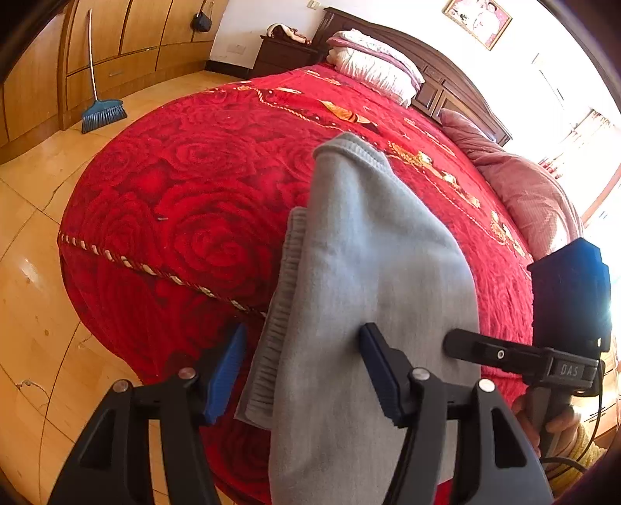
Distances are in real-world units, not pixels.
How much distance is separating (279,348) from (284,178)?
0.12m

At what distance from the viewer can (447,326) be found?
0.444ft

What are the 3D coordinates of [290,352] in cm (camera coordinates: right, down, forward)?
(-0.4, 3.9, 10.0)

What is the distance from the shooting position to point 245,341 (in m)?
0.11

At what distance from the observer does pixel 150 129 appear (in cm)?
16.5

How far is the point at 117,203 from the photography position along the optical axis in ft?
0.38

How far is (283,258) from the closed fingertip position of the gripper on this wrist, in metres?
0.04

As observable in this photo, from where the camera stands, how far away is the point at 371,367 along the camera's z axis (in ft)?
0.29

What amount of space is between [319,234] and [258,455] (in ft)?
0.45

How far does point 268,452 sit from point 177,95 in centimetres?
182.1

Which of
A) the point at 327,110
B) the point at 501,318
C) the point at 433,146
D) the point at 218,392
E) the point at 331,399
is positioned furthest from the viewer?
the point at 433,146

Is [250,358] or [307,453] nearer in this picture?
[307,453]

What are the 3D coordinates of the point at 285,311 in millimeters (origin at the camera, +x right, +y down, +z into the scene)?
(-7, 23, 116)

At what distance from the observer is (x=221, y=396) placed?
7.3 cm

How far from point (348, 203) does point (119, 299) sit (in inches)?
5.90

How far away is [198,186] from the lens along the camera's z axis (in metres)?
0.14

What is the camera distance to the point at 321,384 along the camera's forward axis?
99mm

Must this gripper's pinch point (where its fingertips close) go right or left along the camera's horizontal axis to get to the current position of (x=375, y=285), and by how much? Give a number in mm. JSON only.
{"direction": "right", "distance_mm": 43}

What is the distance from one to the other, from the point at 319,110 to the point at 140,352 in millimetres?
383

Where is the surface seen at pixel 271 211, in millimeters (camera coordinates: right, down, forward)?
(-18, -34, 149)

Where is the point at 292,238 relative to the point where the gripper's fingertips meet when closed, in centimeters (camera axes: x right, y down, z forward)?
(-0.4, -5.0, 0.0)

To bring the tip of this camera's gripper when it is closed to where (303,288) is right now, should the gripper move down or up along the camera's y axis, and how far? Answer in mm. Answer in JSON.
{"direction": "up", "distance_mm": 24}

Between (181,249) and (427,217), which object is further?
(427,217)

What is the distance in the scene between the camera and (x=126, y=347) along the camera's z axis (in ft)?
0.41

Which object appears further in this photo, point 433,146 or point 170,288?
point 433,146

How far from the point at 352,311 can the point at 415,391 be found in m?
0.06

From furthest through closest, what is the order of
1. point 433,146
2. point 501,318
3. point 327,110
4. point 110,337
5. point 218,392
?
point 433,146 → point 327,110 → point 501,318 → point 110,337 → point 218,392
